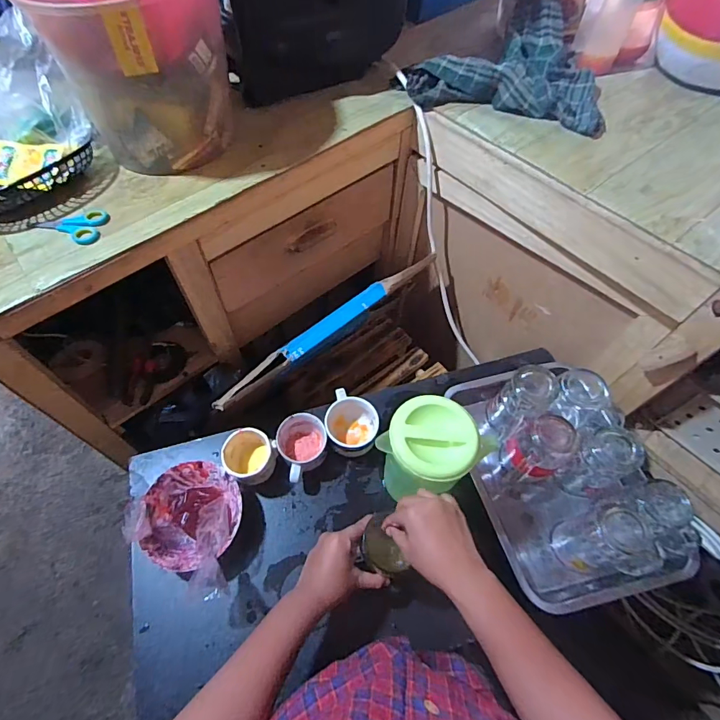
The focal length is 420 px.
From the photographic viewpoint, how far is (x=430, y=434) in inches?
21.06

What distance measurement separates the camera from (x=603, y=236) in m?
0.626

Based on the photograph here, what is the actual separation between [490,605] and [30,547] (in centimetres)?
160.5

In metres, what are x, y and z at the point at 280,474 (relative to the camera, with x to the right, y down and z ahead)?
(-0.135, 0.191, 0.697)

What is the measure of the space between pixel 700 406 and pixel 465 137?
57.7 centimetres

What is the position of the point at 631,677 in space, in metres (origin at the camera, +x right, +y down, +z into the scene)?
(0.727, 0.863, 1.239)

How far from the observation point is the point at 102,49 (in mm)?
491

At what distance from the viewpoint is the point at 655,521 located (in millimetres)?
576

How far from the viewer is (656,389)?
700 mm

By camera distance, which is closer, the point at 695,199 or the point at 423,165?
the point at 695,199

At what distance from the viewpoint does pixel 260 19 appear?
627 millimetres

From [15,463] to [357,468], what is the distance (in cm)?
151.7

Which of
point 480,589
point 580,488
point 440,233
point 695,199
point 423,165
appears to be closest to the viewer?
point 480,589

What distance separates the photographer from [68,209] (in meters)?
0.590

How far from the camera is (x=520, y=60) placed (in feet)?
2.341

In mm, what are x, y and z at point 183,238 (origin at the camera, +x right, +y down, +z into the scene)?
(-265, -182, 606)

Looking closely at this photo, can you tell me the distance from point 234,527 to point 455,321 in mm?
641

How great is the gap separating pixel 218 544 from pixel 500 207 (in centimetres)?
69.6

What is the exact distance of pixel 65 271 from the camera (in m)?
0.530

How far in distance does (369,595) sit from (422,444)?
286 mm

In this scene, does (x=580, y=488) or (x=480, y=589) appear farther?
(x=580, y=488)

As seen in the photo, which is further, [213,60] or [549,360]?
[549,360]

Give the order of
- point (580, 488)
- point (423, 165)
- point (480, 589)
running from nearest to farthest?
point (480, 589)
point (580, 488)
point (423, 165)
